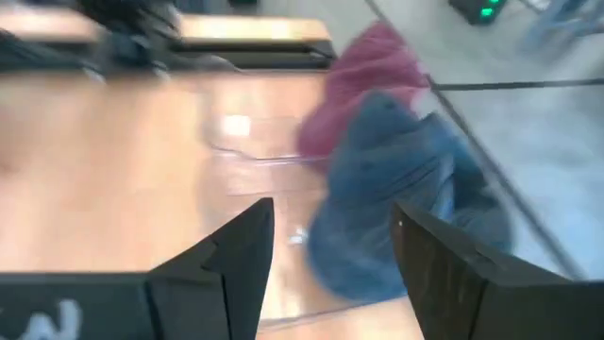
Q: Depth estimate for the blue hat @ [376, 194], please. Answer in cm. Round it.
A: 27 centimeters
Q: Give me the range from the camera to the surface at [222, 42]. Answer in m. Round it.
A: 0.58 meters
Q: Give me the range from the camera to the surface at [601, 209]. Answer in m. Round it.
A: 1.68 meters
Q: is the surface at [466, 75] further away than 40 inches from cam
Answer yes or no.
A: yes
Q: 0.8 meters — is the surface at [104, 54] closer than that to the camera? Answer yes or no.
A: yes
